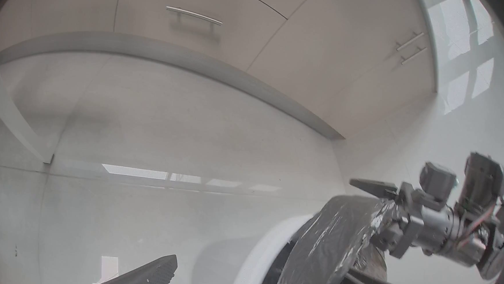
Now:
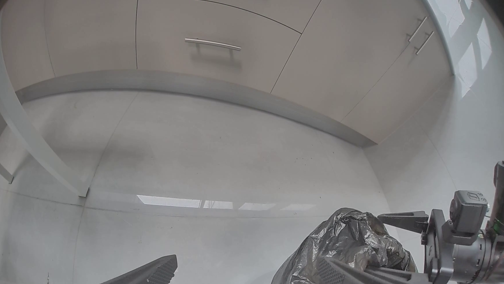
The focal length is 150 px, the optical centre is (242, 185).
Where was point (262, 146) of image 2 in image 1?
[233, 125]
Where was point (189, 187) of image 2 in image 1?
[155, 159]
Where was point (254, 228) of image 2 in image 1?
[217, 203]
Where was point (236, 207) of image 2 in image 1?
[204, 182]
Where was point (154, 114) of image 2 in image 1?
[126, 81]
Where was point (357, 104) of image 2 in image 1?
[333, 98]
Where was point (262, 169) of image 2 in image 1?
[231, 147]
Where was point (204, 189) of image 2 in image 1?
[170, 161]
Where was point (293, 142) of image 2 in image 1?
[264, 124]
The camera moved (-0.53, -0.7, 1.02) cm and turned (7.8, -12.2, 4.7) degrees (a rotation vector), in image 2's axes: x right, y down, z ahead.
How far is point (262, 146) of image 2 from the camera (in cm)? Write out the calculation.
In image 1: (233, 125)
Lens distortion: small
With the camera's turn undone = (233, 125) rotated by (-7.8, 12.2, -4.7) degrees = (261, 147)
Disparity in x = 261 − 262 = -1 px, too small to triangulate
Depth ≈ 48.7 cm
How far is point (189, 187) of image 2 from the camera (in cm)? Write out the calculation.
In image 1: (155, 159)
Lens distortion: too large to triangulate
Depth ≈ 34.2 cm
